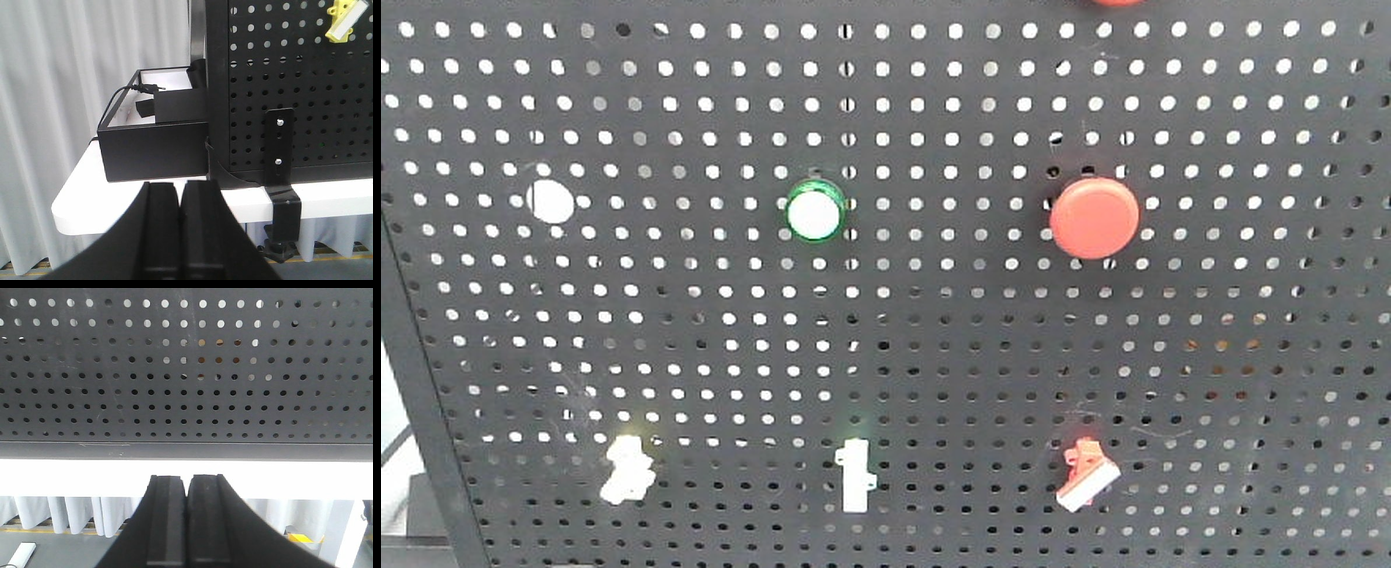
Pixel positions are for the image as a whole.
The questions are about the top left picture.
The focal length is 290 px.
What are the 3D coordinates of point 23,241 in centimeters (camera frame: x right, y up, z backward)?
(-69.1, -50.2, -127.5)

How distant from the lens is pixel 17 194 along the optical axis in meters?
1.221

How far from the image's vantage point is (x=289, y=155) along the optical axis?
1.040 feet

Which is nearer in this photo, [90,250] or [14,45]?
[90,250]

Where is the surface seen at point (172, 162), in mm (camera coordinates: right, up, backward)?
(-9, -43, -360)

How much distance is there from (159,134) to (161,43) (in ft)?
2.397

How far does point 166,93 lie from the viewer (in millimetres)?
357

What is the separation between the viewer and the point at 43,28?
956 millimetres

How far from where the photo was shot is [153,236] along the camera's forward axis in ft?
0.261

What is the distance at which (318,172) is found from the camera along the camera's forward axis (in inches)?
12.96

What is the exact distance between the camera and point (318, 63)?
28.4cm

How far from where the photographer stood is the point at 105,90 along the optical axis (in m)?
1.051

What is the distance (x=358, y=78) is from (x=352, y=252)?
1.281m

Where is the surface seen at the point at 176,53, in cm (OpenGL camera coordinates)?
(-1.0, 26.2, -101.6)

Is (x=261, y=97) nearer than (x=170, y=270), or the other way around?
(x=170, y=270)

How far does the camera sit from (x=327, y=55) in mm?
281

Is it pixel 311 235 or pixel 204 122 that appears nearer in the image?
pixel 204 122

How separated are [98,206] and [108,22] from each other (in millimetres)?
822

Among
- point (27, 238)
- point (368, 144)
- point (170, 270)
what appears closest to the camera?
point (170, 270)

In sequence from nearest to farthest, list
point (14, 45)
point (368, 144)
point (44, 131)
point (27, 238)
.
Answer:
point (368, 144) → point (14, 45) → point (44, 131) → point (27, 238)

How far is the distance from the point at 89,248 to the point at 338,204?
1.035 ft

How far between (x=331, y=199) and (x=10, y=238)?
1341 mm

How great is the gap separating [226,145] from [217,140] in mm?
12
